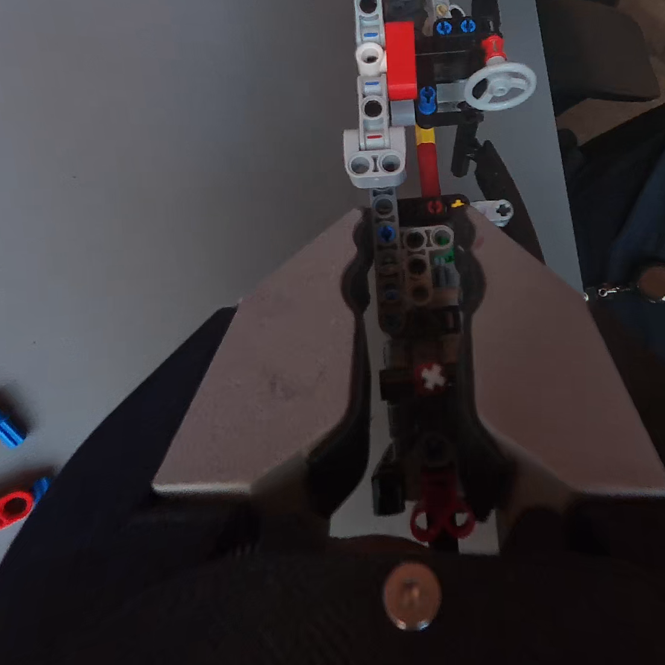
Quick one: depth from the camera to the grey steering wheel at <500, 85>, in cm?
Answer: approx. 13.2 centimeters
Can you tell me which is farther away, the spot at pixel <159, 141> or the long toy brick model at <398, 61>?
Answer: the spot at pixel <159, 141>
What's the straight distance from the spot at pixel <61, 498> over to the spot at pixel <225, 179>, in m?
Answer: approx. 0.149 meters
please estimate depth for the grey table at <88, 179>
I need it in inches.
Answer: approx. 7.0 inches
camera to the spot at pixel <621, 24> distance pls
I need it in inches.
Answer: approx. 16.0 inches
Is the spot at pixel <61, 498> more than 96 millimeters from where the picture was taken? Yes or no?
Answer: no
